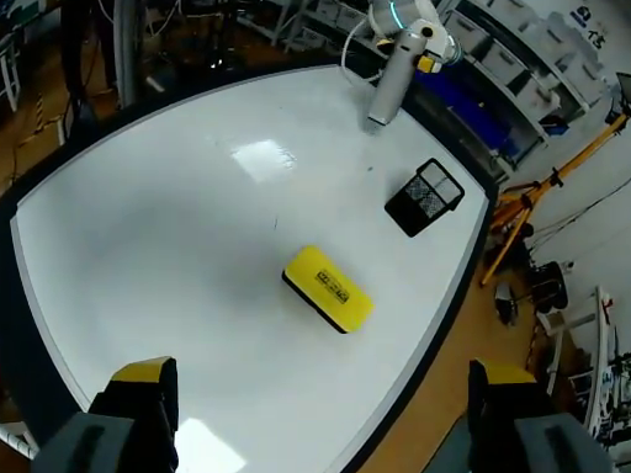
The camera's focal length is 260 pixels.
At its longest, the yellow eraser at column 312, row 275 measures roughly 10.9cm.
The width across the yellow eraser at column 312, row 275 works out to 5.2cm.
The camera's distance to the yellow eraser at column 312, row 275 comes out to 29.6cm.
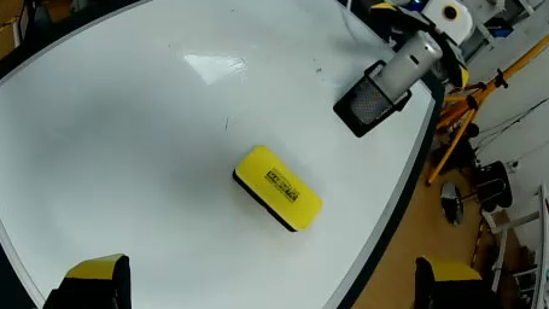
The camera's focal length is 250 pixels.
The camera's distance to the yellow eraser at column 262, row 174 comes out to 29.6cm.
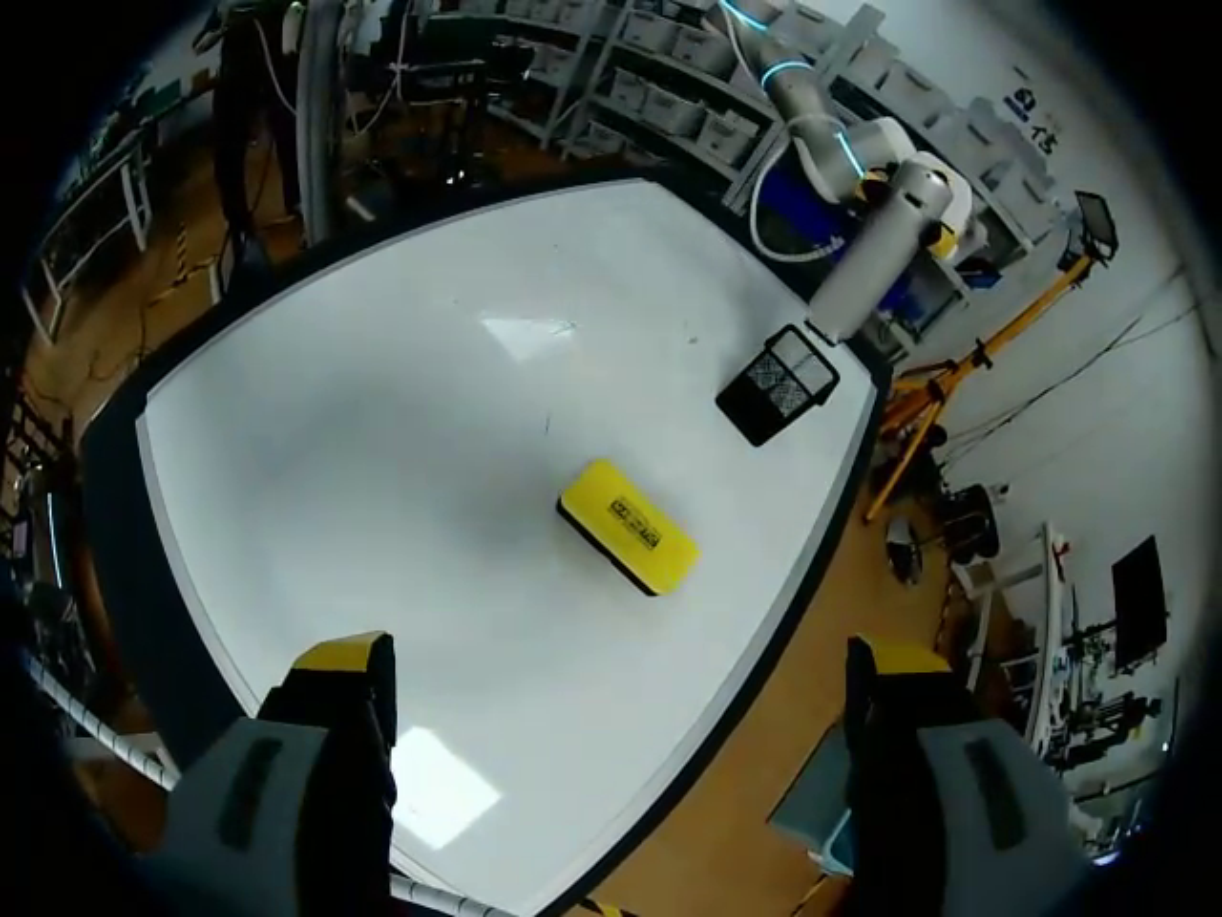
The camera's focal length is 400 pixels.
The camera's distance to the yellow eraser at column 604, row 507 comes out to 29.5cm.
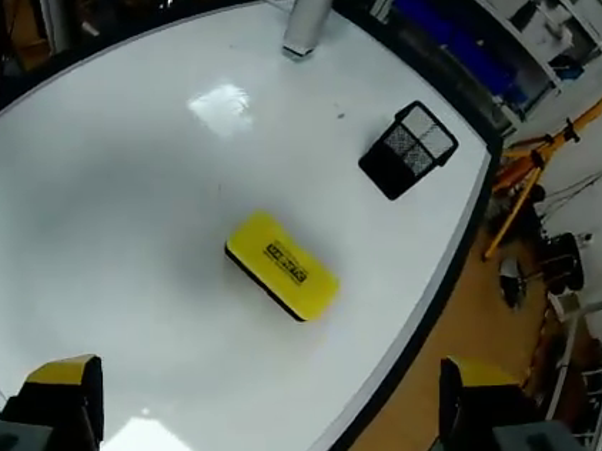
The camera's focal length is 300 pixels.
The camera's distance to the yellow eraser at column 261, row 247 comes out to 27.6cm.
